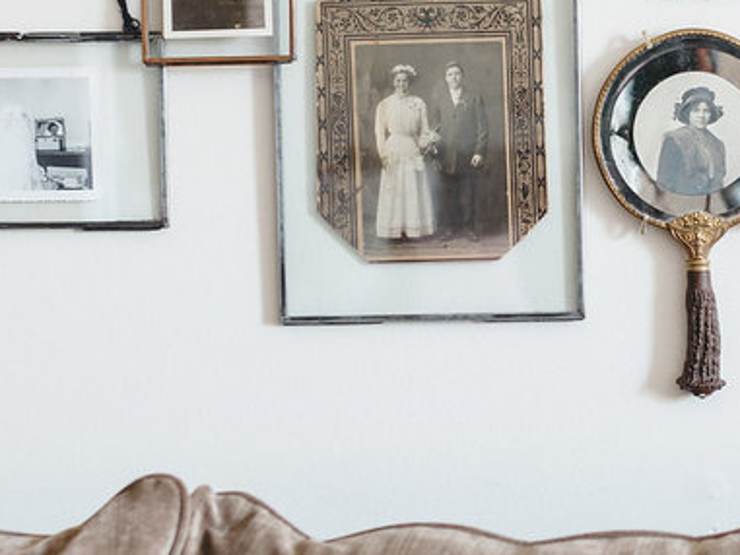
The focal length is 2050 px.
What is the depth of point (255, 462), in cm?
139.6
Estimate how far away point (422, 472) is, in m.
1.40
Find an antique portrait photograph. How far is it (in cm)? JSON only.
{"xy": [430, 125], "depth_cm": 137.9}
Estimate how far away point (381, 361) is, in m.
1.39
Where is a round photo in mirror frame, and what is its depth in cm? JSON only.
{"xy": [696, 158], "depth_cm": 137.4}
